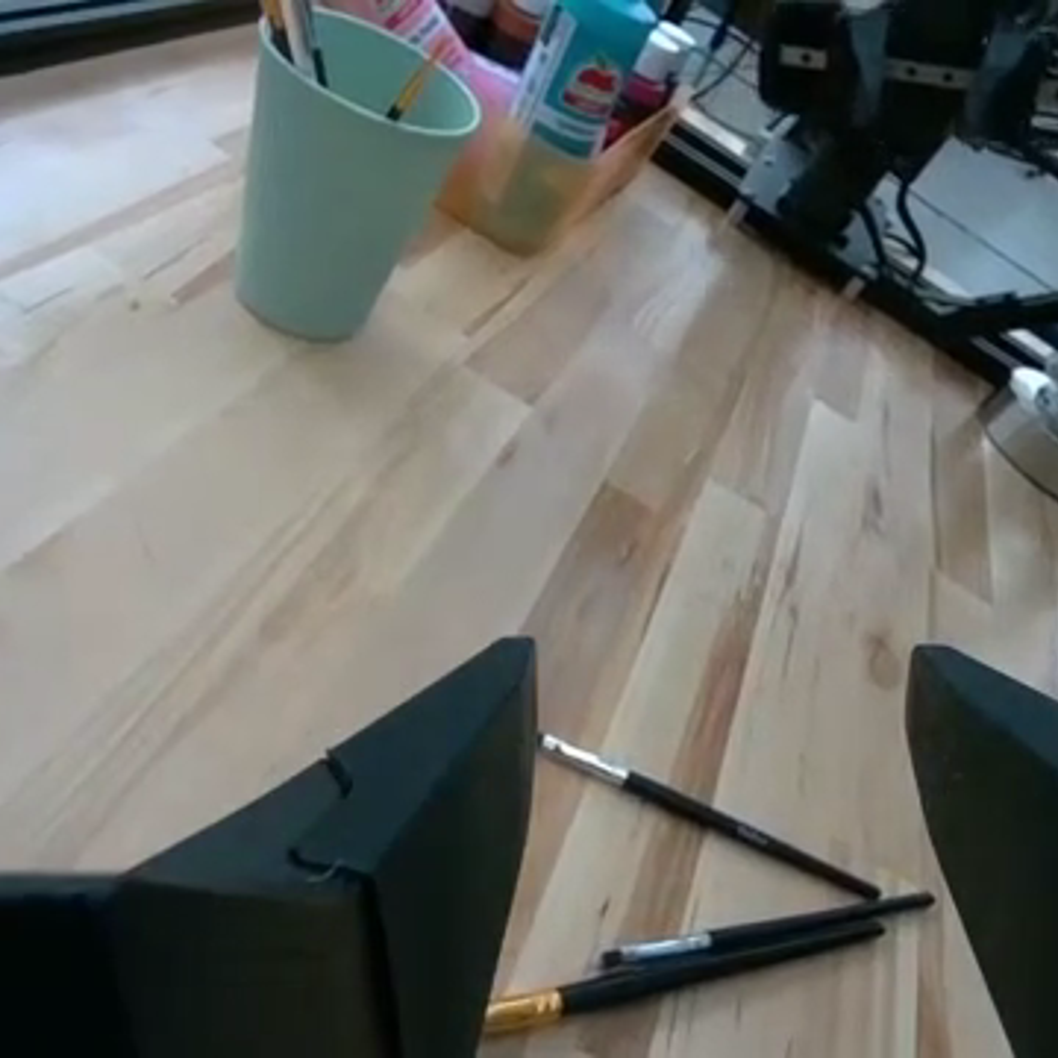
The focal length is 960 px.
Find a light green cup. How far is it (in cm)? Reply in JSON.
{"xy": [345, 177], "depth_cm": 33.8}
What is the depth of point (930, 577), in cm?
51.7
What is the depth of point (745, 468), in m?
0.499
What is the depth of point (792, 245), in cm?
74.5
